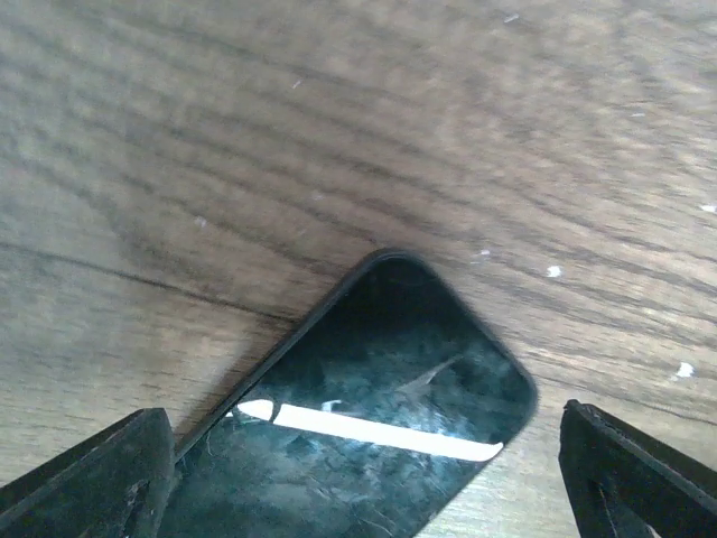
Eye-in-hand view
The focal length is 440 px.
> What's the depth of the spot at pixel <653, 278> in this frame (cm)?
14 cm
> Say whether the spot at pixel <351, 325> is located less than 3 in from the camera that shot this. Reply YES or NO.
NO
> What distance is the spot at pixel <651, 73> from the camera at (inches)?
5 in
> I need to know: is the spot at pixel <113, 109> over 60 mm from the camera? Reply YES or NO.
YES
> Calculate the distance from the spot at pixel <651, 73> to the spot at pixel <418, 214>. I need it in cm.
8 cm
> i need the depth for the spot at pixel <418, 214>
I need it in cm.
12 cm
